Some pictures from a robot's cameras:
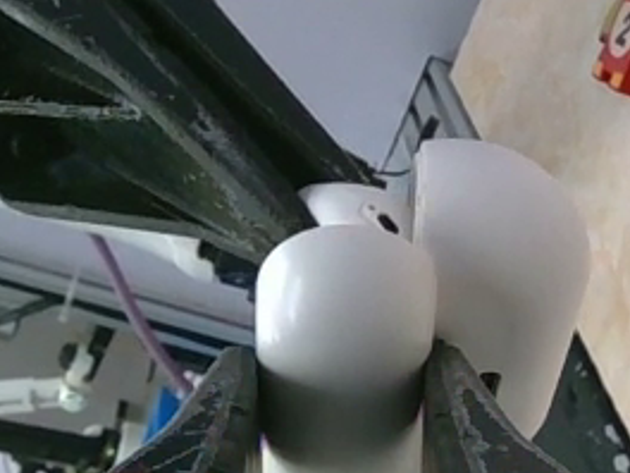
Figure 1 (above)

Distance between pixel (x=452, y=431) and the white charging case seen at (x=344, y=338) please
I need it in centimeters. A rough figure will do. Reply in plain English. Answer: Straight-line distance, pixel (x=452, y=431) to the white charging case seen at (x=344, y=338): 2 cm.
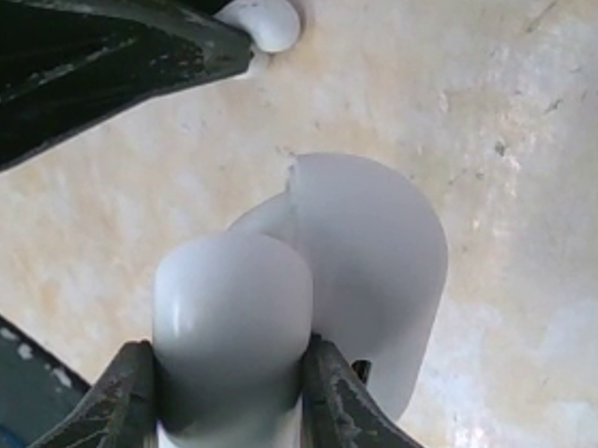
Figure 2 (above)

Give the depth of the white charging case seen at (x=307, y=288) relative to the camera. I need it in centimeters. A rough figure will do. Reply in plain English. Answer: The z-distance from the camera to the white charging case seen at (x=307, y=288) is 13 cm.
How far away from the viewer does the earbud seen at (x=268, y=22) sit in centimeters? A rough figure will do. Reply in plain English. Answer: The scene depth at the earbud seen at (x=268, y=22) is 24 cm.
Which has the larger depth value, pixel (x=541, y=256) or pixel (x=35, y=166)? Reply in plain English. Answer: Of pixel (x=541, y=256) and pixel (x=35, y=166), the camera is farther from pixel (x=35, y=166).
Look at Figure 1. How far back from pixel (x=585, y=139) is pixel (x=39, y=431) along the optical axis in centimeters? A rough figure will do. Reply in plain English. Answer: From the viewpoint, pixel (x=39, y=431) is farther than pixel (x=585, y=139) by approximately 99 cm.
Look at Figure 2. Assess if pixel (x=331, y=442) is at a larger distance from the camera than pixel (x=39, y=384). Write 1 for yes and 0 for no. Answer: 0
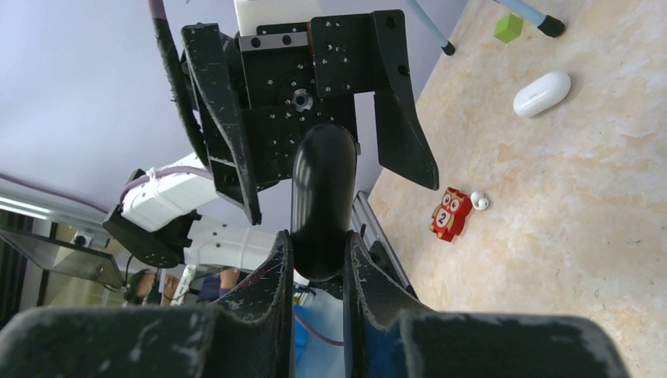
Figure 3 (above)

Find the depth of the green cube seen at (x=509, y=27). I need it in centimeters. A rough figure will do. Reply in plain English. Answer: Along the camera's viewing axis, the green cube seen at (x=509, y=27) is 48 cm out.
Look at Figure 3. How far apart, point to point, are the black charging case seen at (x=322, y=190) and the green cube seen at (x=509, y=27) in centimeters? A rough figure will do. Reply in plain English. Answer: Between the black charging case seen at (x=322, y=190) and the green cube seen at (x=509, y=27), the distance is 50 cm.
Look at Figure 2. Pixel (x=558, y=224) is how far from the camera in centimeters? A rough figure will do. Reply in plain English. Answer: Along the camera's viewing axis, pixel (x=558, y=224) is 21 cm out.
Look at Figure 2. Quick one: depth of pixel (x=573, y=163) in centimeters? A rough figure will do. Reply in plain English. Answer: The depth of pixel (x=573, y=163) is 20 cm.
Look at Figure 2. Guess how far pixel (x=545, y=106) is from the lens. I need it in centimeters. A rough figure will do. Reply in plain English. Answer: Pixel (x=545, y=106) is at a depth of 20 cm.
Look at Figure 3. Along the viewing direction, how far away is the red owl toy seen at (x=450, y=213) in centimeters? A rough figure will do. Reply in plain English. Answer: The red owl toy seen at (x=450, y=213) sits 48 cm from the camera.
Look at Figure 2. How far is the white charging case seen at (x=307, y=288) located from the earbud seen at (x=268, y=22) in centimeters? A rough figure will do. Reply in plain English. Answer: As the crow flies, the white charging case seen at (x=307, y=288) to the earbud seen at (x=268, y=22) is 13 cm.
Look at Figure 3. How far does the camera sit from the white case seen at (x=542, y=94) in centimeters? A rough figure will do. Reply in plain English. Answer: Relative to the camera, the white case seen at (x=542, y=94) sits at a depth of 38 cm.
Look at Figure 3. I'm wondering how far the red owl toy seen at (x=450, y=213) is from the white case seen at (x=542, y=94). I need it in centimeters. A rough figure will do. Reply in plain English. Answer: The 3D distance between the white case seen at (x=542, y=94) and the red owl toy seen at (x=450, y=213) comes to 19 cm.
